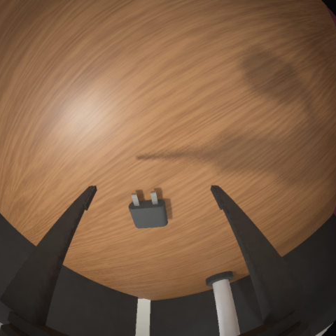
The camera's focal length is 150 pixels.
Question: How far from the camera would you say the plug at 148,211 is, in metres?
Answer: 0.166 metres.

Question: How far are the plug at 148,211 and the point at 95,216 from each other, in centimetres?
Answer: 9.0 centimetres.

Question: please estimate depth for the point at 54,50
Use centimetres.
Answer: 8.2 centimetres.

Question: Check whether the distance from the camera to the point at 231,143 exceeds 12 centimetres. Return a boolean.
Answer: True

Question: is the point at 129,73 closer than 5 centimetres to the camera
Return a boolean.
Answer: False

